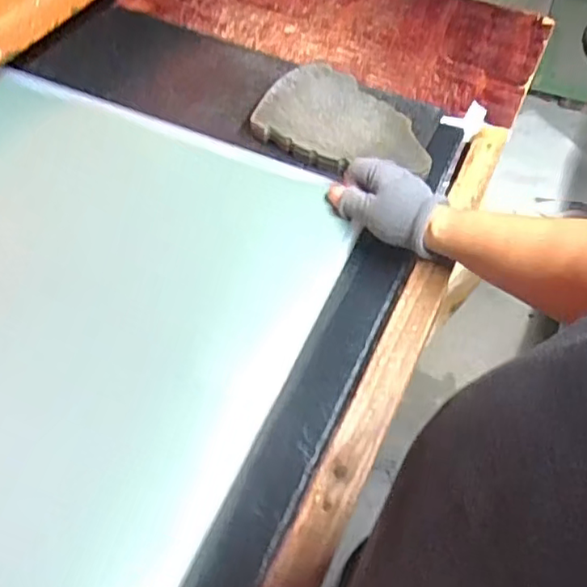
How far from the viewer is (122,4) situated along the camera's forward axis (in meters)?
0.804

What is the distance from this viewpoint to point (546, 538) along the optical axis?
19.6cm

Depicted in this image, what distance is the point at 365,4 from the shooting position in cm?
81.4

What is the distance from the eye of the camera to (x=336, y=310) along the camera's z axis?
0.540 meters

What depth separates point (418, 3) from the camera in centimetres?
80.8

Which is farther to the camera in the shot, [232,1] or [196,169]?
[232,1]

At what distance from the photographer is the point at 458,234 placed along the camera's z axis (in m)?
0.492

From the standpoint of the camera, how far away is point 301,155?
63.3 cm

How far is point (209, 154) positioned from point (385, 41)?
1.030 ft

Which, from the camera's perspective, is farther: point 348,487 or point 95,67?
point 95,67

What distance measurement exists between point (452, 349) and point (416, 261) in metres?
1.104

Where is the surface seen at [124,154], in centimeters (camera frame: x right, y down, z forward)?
(-16.9, -13.9, 63.5)

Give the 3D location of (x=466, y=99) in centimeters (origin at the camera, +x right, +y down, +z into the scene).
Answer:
(20.4, -22.9, 71.4)

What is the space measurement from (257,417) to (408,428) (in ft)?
3.030

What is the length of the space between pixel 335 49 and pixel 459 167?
25.0cm

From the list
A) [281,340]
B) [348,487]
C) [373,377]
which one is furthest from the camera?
[281,340]

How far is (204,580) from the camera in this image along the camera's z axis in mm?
419

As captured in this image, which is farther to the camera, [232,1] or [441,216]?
[232,1]

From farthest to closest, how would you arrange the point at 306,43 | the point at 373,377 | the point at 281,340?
1. the point at 306,43
2. the point at 281,340
3. the point at 373,377

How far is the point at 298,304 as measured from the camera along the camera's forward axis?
590 mm

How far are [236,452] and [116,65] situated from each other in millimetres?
450

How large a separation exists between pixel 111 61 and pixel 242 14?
19.6 centimetres

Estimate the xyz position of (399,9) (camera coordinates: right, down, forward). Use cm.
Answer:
(14.1, -37.4, 80.8)
